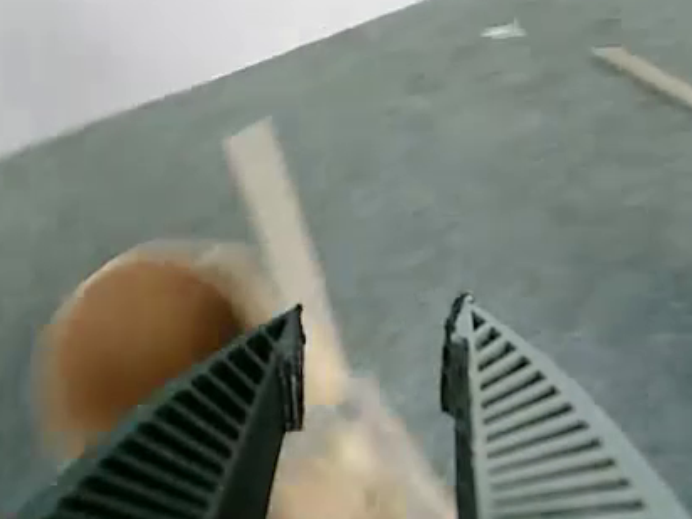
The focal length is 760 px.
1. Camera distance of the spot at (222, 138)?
Judging by eye, the spot at (222, 138) is 48.1cm from the camera.
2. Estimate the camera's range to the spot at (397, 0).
From where the picture was taken, the spot at (397, 0) is about 48.7cm away.
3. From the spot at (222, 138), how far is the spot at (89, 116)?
From the spot at (222, 138) to the spot at (89, 116) it is 12.5cm.
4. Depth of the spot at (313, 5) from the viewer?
In camera coordinates, the spot at (313, 5) has a depth of 48.1cm.
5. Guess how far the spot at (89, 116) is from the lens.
From the lens, the spot at (89, 116) is about 54.2cm away.
